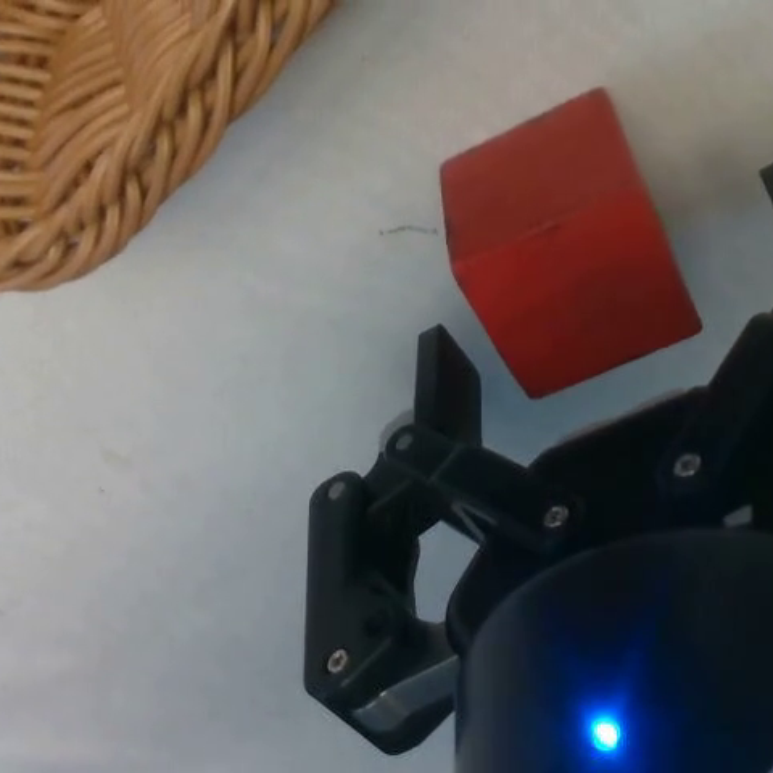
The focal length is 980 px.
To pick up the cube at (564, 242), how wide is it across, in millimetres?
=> 48
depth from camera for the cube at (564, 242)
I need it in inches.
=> 8.8
